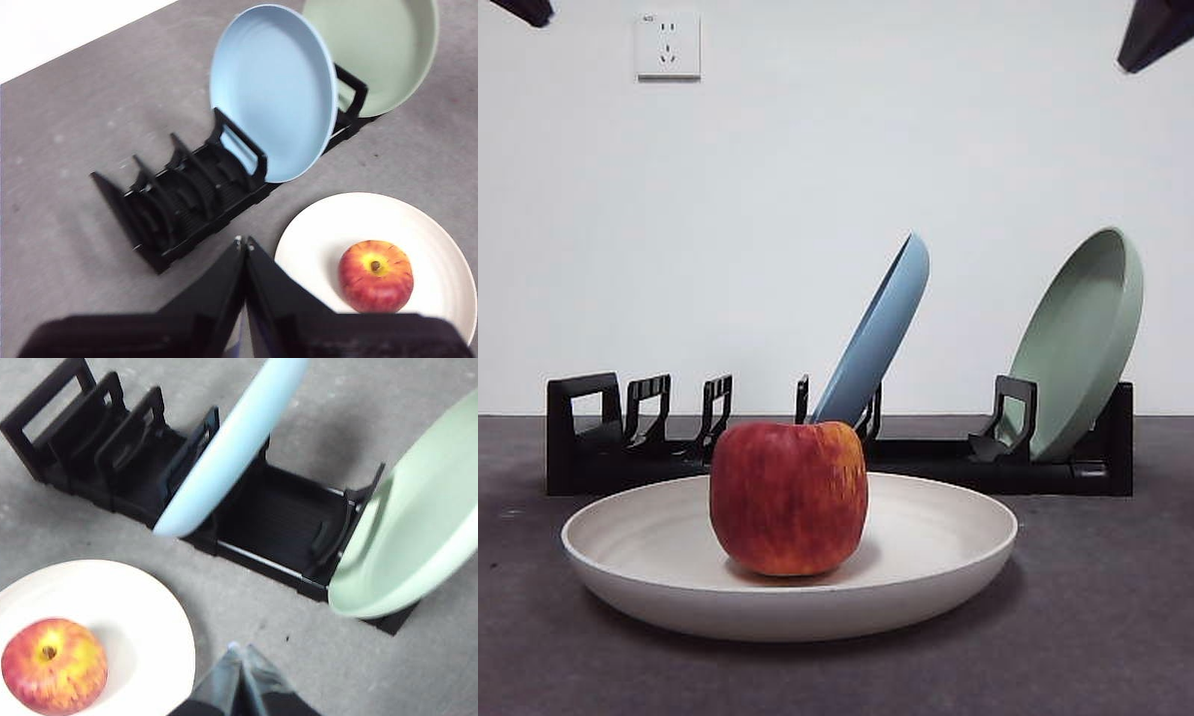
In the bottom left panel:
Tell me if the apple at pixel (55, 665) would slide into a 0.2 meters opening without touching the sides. Yes
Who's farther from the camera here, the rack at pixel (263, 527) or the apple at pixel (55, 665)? rack
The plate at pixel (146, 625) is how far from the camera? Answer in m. 0.380
